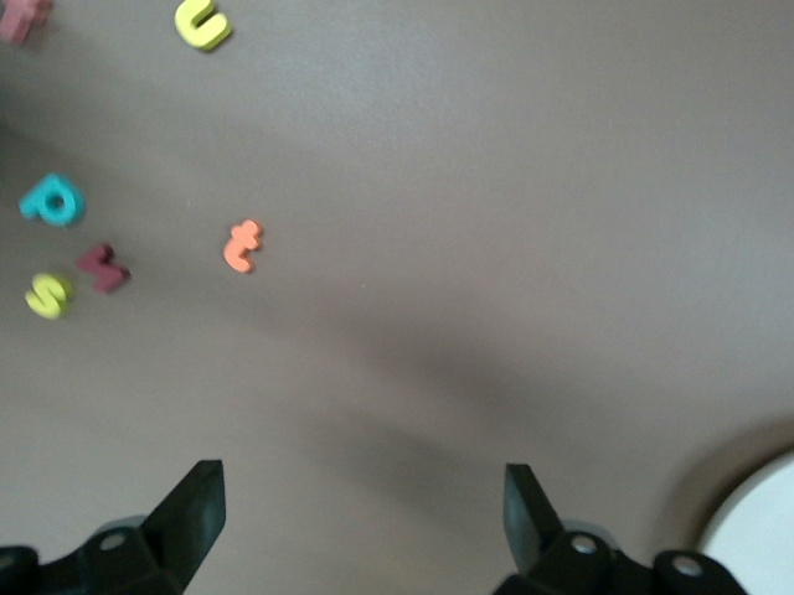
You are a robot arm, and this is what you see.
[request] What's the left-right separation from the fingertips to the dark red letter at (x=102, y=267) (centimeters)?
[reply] left by 16.9 centimeters
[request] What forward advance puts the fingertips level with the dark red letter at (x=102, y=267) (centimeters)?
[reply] 13.6 centimeters
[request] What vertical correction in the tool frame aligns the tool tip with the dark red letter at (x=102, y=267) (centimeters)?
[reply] up by 6.4 centimeters
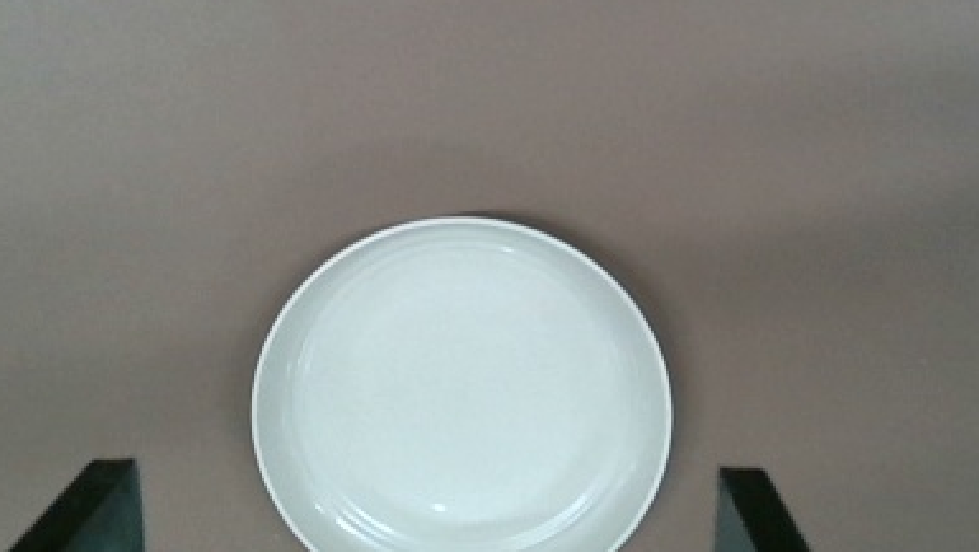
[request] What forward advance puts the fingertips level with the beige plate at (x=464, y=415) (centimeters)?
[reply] 30.4 centimeters
